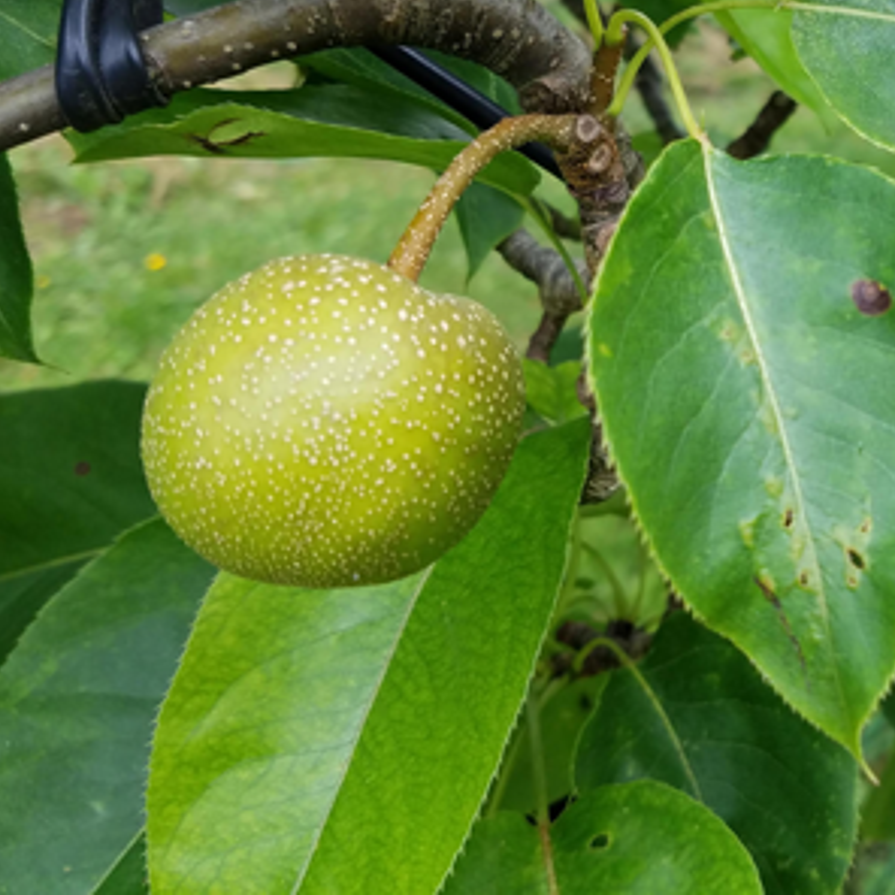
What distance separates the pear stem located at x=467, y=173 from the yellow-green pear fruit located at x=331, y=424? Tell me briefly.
Estimated: 1.7 inches.
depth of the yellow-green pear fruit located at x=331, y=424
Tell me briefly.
11.1 inches from the camera.
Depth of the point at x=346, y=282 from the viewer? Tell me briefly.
11.4 inches.
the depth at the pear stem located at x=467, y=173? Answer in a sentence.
The camera is 11.6 inches from the pear stem located at x=467, y=173.
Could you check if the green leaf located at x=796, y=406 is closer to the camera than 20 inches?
yes
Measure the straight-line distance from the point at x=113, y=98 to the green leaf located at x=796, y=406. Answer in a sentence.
That's roughly 4.3 inches.
